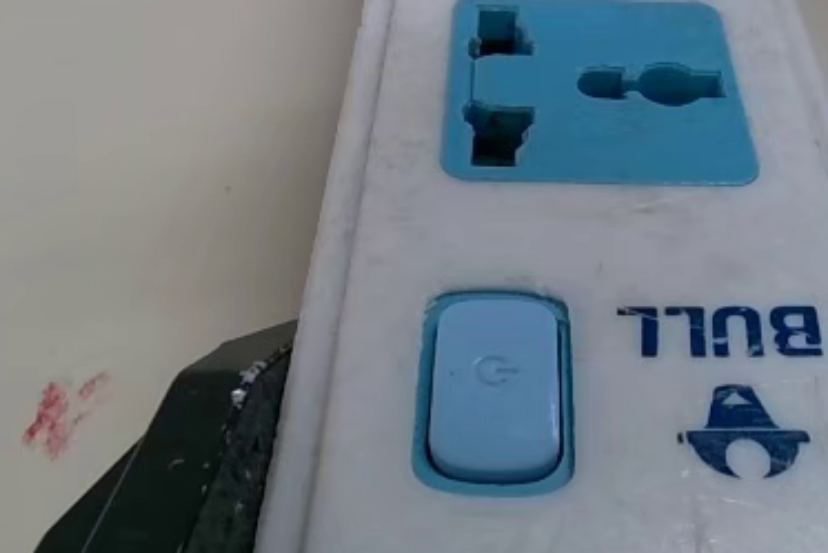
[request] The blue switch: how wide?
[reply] Looks like 0.011 m.
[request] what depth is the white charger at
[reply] Roughly 0.069 m from the viewpoint.
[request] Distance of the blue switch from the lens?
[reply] Maybe 0.072 m.
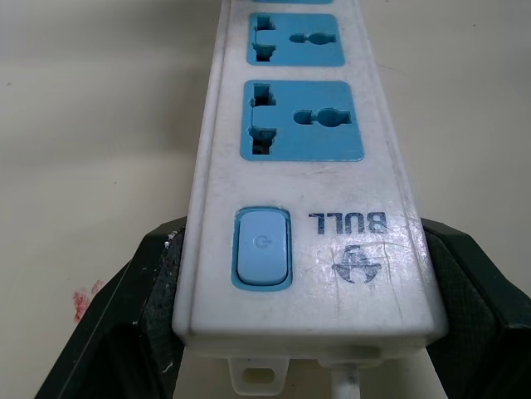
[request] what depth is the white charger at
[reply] Roughly 0.070 m from the viewpoint.
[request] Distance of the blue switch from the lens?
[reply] Maybe 0.073 m.
